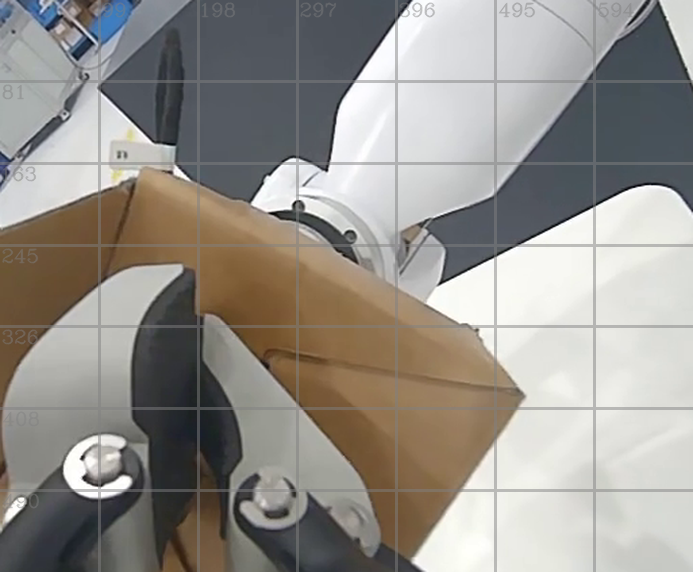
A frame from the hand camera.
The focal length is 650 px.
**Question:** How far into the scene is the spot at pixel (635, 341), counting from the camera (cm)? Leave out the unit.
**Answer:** 48.2

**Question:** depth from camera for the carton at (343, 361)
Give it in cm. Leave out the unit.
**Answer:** 12.1

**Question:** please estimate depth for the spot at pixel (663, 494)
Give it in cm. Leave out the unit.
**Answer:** 41.0

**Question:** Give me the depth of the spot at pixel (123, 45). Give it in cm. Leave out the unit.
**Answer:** 111.0

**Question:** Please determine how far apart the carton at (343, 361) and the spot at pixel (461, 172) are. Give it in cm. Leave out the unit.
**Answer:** 22.3

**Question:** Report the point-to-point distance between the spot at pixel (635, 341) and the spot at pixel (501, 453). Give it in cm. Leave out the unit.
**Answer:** 11.5

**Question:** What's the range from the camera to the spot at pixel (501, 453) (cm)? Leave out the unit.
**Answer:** 48.1

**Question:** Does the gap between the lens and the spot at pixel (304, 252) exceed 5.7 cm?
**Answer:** yes

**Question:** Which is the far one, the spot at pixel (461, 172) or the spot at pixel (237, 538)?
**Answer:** spot at pixel (461, 172)

